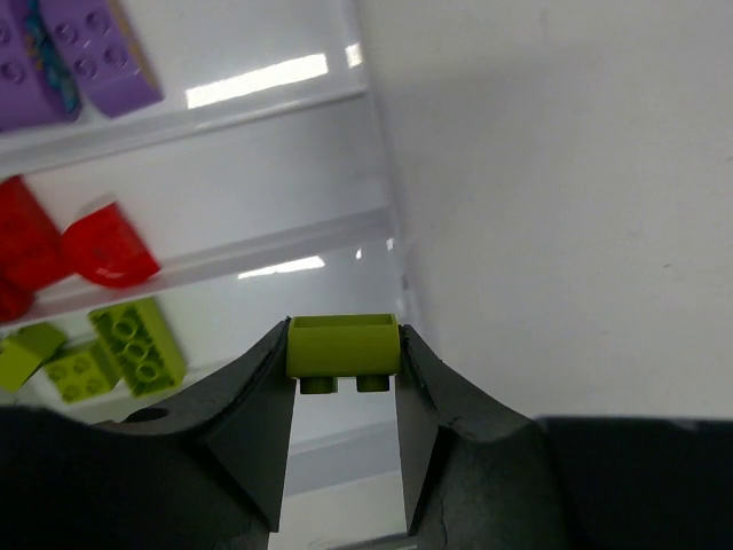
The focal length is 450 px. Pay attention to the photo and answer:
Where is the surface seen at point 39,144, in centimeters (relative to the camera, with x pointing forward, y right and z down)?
(25.0, -18.3, -7.5)

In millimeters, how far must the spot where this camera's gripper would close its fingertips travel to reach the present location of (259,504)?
66

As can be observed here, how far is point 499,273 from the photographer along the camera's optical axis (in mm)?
311

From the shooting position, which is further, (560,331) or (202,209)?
(560,331)

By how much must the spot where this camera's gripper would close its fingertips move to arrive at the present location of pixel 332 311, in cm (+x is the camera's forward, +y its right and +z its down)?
(15.5, -1.6, 0.5)

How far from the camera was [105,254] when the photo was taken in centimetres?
26.2

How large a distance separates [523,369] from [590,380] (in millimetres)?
59

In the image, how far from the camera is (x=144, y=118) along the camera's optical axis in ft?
0.822

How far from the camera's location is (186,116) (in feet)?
0.828

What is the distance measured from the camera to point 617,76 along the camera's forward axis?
0.889 feet

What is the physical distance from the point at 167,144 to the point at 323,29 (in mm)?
110

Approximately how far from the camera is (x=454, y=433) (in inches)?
2.44

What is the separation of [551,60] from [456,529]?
0.913ft

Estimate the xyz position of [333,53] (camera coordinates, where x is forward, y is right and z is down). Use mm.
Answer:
(249, -17, -126)

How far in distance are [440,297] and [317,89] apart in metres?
0.156

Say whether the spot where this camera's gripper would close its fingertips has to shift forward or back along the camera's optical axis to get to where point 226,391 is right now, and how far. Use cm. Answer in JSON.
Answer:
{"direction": "back", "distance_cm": 6.1}

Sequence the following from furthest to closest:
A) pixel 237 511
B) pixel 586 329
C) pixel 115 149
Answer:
pixel 586 329 > pixel 115 149 > pixel 237 511

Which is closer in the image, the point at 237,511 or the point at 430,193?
the point at 237,511

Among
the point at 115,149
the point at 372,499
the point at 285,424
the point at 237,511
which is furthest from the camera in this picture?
the point at 372,499

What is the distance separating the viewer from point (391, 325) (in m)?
0.128

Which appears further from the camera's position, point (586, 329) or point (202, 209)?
point (586, 329)

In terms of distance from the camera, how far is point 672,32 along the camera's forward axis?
0.870 ft

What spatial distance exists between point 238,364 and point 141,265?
0.201m

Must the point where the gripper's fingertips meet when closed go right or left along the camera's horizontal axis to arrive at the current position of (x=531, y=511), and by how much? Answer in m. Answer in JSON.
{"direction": "right", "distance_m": 0.020}

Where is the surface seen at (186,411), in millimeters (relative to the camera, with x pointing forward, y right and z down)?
(76, -30, 23)

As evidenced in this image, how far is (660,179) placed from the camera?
0.977 ft

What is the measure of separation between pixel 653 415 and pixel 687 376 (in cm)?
4.2
